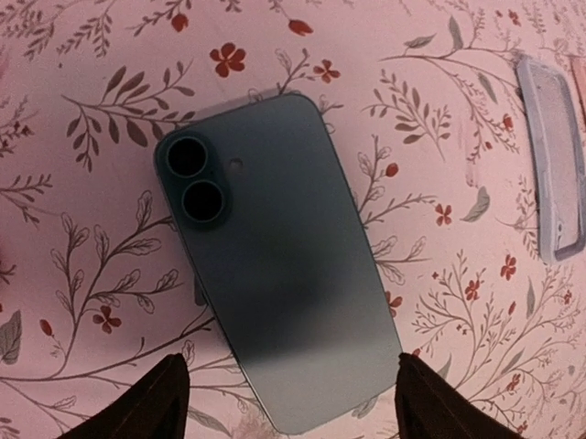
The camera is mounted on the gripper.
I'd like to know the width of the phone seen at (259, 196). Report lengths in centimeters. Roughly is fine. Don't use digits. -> Seven centimetres.
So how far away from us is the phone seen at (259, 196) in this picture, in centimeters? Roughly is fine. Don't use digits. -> Twelve centimetres.
